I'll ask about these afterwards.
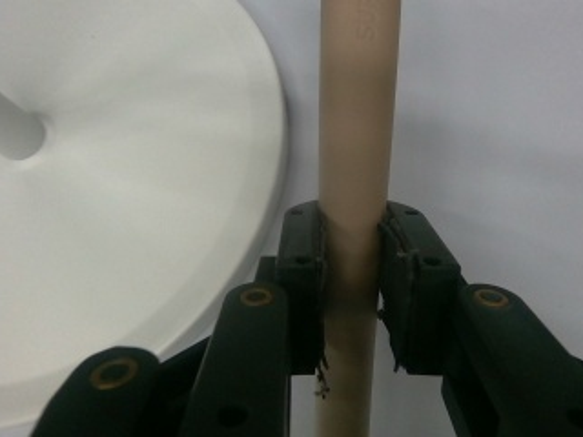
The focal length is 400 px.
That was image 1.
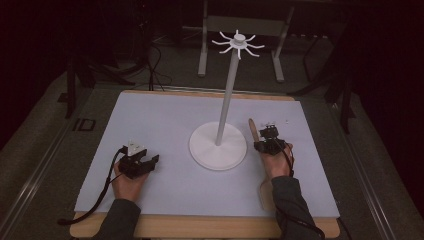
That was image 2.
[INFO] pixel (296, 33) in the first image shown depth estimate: 17.9 centimetres
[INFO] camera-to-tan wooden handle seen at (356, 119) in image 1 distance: 7.9 centimetres
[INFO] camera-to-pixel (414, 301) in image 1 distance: 7.4 centimetres
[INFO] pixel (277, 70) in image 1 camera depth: 17.4 centimetres
